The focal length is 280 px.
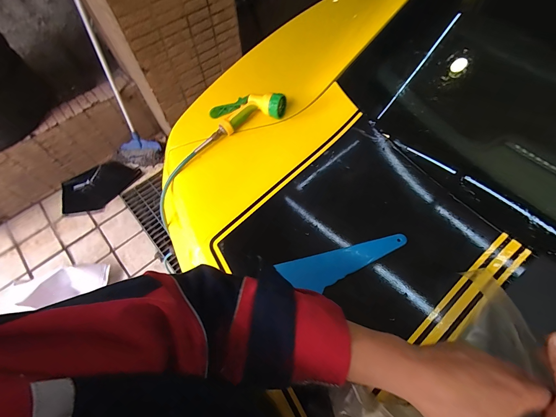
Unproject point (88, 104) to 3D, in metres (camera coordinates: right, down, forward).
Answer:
(-1.224, -0.671, 1.805)

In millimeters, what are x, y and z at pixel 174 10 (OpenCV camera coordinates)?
(-489, -933, 1315)

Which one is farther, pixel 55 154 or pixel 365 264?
pixel 55 154

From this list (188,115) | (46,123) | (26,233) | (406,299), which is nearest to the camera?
(406,299)

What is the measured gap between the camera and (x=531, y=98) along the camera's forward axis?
23.04 inches

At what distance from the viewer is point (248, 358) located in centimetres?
28.5

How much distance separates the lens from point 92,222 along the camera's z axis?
76.02 inches

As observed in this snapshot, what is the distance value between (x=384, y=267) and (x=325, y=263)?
111mm

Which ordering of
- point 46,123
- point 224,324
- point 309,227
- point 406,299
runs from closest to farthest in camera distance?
point 224,324 → point 406,299 → point 309,227 → point 46,123

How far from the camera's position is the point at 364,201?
0.57 m

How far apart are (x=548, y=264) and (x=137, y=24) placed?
1711 mm

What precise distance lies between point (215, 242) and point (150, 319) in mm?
360

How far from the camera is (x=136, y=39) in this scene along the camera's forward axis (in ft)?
4.25

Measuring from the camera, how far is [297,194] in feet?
1.95

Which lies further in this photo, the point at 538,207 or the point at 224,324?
the point at 538,207

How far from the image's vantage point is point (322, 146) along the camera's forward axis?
66.0cm

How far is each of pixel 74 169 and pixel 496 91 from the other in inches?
98.82

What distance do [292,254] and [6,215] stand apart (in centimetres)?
257.7

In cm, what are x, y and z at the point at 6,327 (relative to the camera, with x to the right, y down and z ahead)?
(-18.4, 8.0, 18.9)

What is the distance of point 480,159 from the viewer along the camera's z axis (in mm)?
582

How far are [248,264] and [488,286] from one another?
43.5cm

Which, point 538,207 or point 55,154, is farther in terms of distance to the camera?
point 55,154

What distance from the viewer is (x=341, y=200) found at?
578 millimetres
